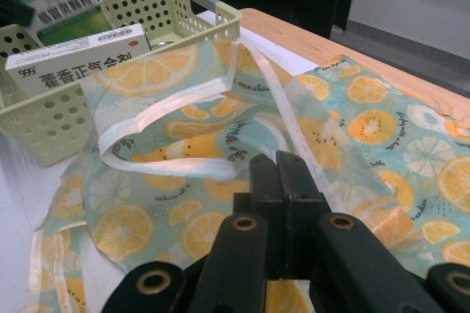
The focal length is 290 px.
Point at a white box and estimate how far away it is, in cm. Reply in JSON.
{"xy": [43, 68], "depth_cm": 29.6}
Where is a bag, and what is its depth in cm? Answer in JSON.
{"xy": [395, 146], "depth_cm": 28.1}
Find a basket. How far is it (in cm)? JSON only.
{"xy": [47, 119], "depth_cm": 28.7}
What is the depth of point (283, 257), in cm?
8.1
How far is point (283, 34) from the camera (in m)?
0.525
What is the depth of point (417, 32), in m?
1.472
